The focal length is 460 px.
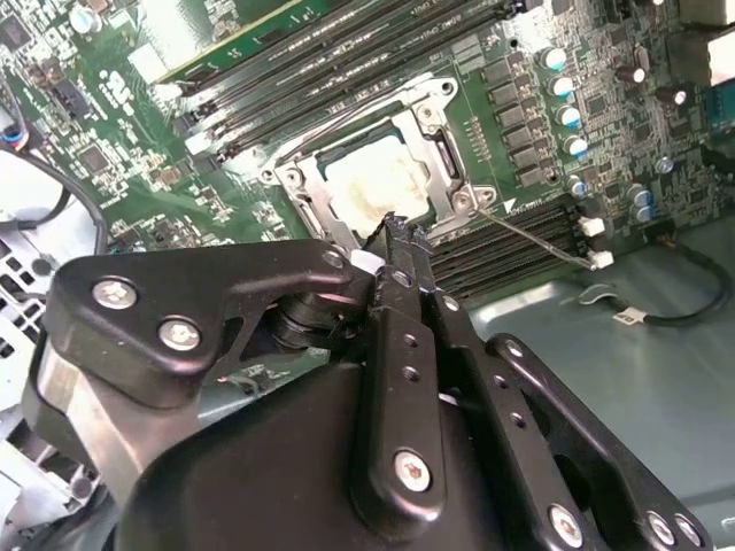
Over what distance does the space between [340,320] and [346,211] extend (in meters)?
0.119

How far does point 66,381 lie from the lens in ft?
0.228

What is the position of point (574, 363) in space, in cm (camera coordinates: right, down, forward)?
(9.5, 4.1, 20.7)

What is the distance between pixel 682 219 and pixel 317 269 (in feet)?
0.706

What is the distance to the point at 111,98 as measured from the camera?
20.8cm

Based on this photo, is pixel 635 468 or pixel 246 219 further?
pixel 246 219

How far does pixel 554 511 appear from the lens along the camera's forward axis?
0.066m

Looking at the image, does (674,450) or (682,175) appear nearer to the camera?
(674,450)

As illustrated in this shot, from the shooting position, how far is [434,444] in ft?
0.227

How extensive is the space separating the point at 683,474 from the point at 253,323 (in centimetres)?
14.9

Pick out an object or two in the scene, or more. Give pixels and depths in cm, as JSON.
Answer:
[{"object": "thin metal locking lever", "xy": [547, 246], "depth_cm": 23.7}, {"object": "chip", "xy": [380, 184], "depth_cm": 21.7}]

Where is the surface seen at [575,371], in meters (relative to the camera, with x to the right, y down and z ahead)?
(0.094, 0.044, 0.203)

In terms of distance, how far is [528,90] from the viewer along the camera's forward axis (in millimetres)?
200

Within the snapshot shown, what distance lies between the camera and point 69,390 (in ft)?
0.229

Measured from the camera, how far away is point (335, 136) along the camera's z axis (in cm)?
21.1

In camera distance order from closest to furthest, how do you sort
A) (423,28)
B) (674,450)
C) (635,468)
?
(635,468), (674,450), (423,28)

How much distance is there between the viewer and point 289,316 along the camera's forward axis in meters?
0.108

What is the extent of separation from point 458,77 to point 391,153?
0.044 m
